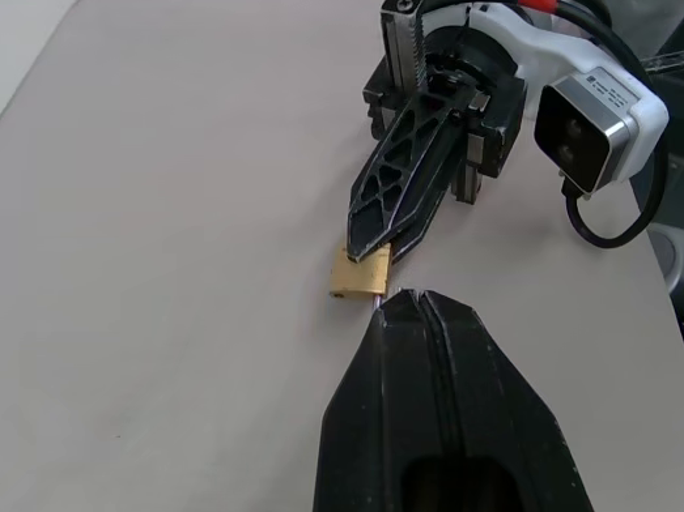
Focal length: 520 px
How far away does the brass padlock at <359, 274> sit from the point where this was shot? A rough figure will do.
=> The depth of the brass padlock at <359, 274> is 8 in.
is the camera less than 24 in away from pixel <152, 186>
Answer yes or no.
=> Yes.
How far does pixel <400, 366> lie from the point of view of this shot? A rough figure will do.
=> The depth of pixel <400, 366> is 3 in.
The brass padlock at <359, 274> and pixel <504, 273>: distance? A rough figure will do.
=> Going straight from the brass padlock at <359, 274> to pixel <504, 273> covers 3 in.
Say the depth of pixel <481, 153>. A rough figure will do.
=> Pixel <481, 153> is at a depth of 9 in.
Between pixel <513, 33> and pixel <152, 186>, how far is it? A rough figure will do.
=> The vector from pixel <152, 186> to pixel <513, 33> has a length of 8 in.
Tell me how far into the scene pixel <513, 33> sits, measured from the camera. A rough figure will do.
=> Measured from the camera, pixel <513, 33> is 8 in away.
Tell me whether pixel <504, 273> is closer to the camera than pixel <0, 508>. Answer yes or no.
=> No.
